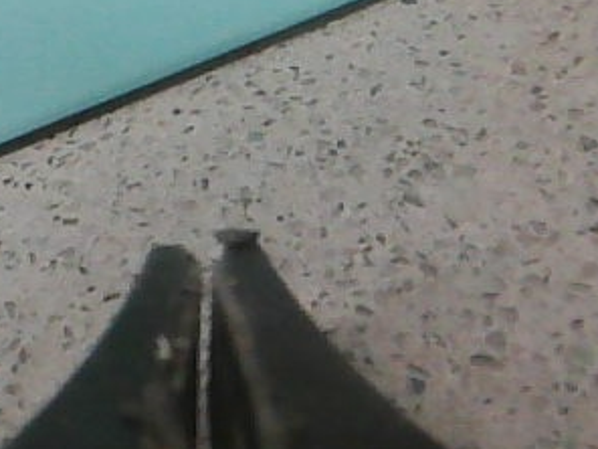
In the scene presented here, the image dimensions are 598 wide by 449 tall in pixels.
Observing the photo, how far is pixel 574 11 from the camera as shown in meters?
0.199

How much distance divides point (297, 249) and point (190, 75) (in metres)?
0.051

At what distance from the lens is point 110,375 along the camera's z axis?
0.084 metres

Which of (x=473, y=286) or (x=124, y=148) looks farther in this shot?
(x=124, y=148)

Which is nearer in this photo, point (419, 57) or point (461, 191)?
point (461, 191)

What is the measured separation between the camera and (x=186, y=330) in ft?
0.308

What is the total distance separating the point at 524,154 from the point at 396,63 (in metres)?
0.033

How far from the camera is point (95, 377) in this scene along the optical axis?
0.273ft

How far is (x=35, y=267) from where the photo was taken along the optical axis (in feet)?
0.563

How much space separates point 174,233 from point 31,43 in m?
0.043

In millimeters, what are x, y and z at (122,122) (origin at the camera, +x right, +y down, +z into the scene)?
(-35, -20, 193)

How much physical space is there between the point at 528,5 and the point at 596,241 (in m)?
0.060

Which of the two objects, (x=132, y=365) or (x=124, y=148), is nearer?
(x=132, y=365)

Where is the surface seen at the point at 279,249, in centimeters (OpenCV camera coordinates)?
(-0.3, 0.4, 16.9)

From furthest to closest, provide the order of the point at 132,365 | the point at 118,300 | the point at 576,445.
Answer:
1. the point at 118,300
2. the point at 576,445
3. the point at 132,365

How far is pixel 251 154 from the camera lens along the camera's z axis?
18.3cm

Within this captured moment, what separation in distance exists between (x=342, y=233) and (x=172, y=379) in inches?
3.45

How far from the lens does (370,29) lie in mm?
203

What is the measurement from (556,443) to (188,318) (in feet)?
0.221

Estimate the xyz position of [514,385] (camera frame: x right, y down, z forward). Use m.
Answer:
(0.030, 0.022, 0.149)

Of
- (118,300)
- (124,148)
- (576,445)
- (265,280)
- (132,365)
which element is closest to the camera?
(132,365)

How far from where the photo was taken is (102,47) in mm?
181

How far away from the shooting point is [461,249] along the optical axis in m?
0.165
